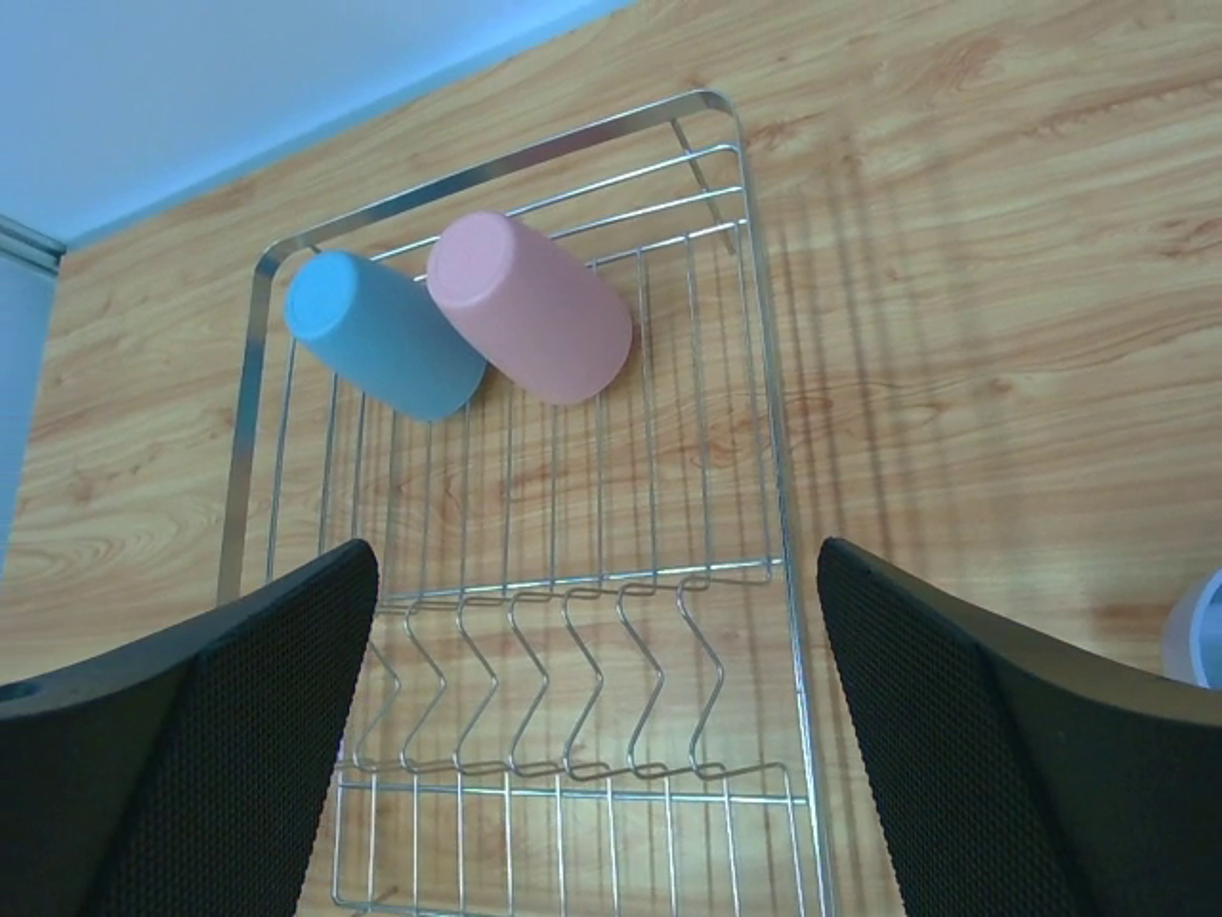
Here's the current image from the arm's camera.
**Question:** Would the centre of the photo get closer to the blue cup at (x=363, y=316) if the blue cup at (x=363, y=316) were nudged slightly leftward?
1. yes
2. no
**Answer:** 2

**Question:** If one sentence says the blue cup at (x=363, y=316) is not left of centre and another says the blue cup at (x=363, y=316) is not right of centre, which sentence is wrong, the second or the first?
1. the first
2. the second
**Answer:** 1

